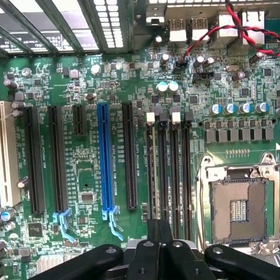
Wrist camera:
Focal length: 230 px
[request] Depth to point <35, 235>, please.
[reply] I'd say 0.202 meters.
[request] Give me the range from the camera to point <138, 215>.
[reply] The camera is 0.204 meters from point <138, 215>.
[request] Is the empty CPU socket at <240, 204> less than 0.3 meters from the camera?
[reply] Yes.
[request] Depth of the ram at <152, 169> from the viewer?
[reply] It's about 0.202 meters away.
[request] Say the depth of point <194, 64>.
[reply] Depth: 0.194 meters.
